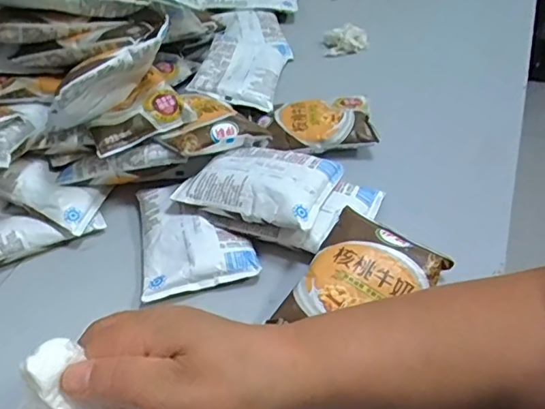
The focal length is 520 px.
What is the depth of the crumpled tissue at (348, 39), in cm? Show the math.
Edge pixels: (322, 39), (367, 39)
Real size ≈ 5.7 cm
Size in the image = 367 − 322 = 45 px
Depth = focal length × real size ÷ size in the image = 520 × 5.7 ÷ 45 = 65.9 cm
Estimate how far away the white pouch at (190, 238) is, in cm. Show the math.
Edge pixels: (142, 260), (259, 260)
Real size ≈ 10.2 cm
Size in the image = 259 − 142 = 117 px
Depth = focal length × real size ÷ size in the image = 520 × 10.2 ÷ 117 = 45.3 cm
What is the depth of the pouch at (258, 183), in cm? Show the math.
Edge pixels: (171, 198), (343, 171)
Real size ≈ 15.5 cm
Size in the image = √((343 − 171)² + (198 − 171)²) = 174 px
Depth = focal length × real size ÷ size in the image = 520 × 15.5 ÷ 174 = 46.3 cm
